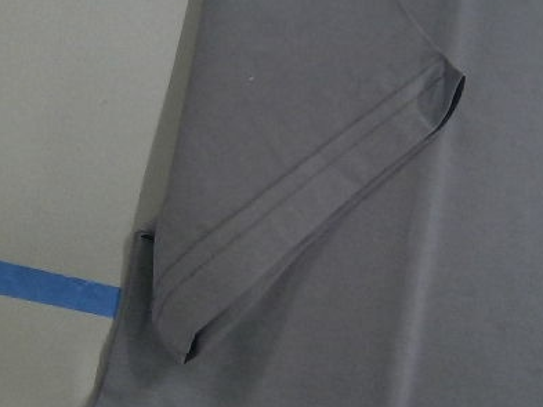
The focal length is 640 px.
Q1. From the spot at pixel (x=415, y=25), how far is the spot at pixel (x=445, y=239)?
[A] 17.7 cm
[B] 9.4 cm
A1. [B] 9.4 cm

Q2. Compute the norm of the vector from the spot at pixel (x=365, y=289) to the spot at pixel (x=195, y=4).
[A] 12.5 cm
[B] 27.5 cm
A2. [A] 12.5 cm

Q3. Estimate the real-world distance between the spot at pixel (x=429, y=406) and the spot at pixel (x=4, y=17).
[A] 20.7 cm
[B] 11.6 cm
A3. [A] 20.7 cm

Q4. I need to know if the spot at pixel (x=195, y=4) is closer than 50 cm to the camera.
[A] No
[B] Yes
A4. [B] Yes

